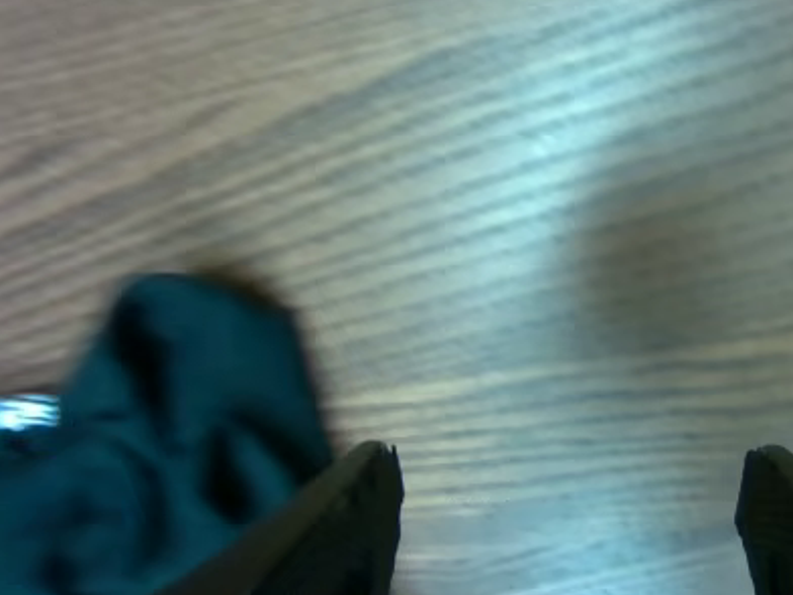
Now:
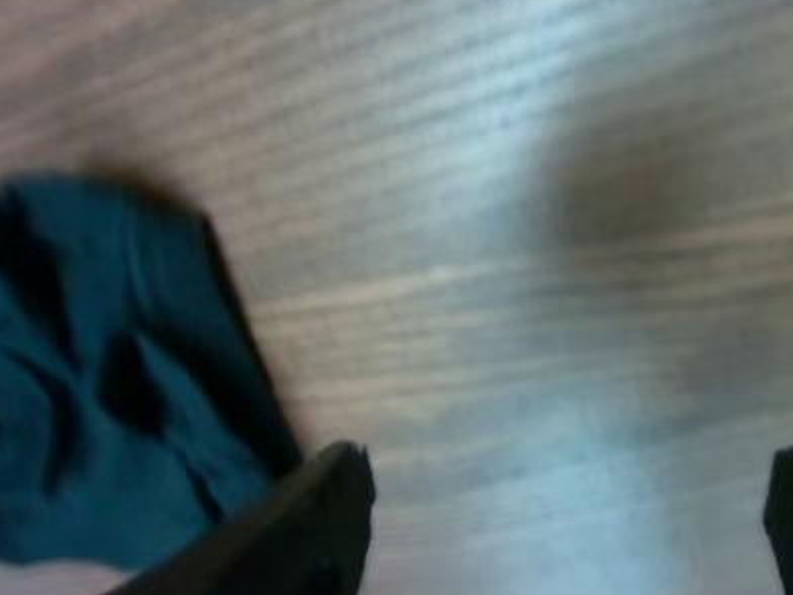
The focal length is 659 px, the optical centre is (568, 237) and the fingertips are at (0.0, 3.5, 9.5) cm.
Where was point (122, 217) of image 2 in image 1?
[225, 313]
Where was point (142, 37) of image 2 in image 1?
[235, 155]
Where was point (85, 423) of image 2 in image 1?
[176, 510]
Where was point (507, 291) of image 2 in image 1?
[555, 395]
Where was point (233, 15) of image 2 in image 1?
[317, 137]
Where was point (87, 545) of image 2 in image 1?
out of view
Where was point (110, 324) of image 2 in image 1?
[207, 413]
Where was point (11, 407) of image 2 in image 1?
[110, 495]
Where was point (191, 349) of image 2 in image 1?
[276, 438]
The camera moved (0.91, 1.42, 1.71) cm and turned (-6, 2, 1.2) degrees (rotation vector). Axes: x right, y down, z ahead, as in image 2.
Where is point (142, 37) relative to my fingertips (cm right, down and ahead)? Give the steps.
Same point in image 1: (235, 155)
Lens distortion: small
Without the rotation = (235, 155) rotated by (6, -2, -1.2) degrees = (197, 89)
Disparity in x = 197 - 142 = 55 px
Pixels from centre = 197 - 568 = -371 px
Depth = (focal length * move right - pixels from centre * move ahead) / disparity = (659 * 0.91 - (-371) * 1.71) / 55 = (599.69 - (-634.41)) / 55 = 1234.1 / 55 = 22.4 cm
Right of the camera ~ -14.7 cm
Down from the camera ~ -6.9 cm
Offset = (right, down, depth) - fingertips = (-14.7, -6.9, 22.4) - (0.0, 3.5, 9.5) = (-14.7, -10.4, 12.9) cm
Would closing now pinch that exact spot? no
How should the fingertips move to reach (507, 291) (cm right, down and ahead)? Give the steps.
Same point in image 1: (555, 395)
Lens distortion: small
Without the rotation = (555, 395) rotated by (6, -2, -1.2) degrees = (535, 324)
Disparity in y = 324 - 291 = 33 px
Pixels from centre = 324 - 237 = 87 px
Depth = (focal length * move down - pixels from centre * move ahead) / disparity = (659 * 1.42 - 87 * 1.71) / 33 = (935.78 - 148.77) / 33 = 787.01 / 33 = 23.8 cm
Right of the camera = (x - centre x) * depth / focal length = (507 - 568) * 23.8 / 659 = -2.2 cm
Down from the camera = (y - centre y) * depth / focal length = (291 - 237) * 23.8 / 659 = 2.0 cm
Offset = (right, down, depth) - fingertips = (-2.2, 2.0, 23.8) - (0.0, 3.5, 9.5) = (-2.2, -1.5, 14.3) cm
Would closing now pinch that exact spot? no
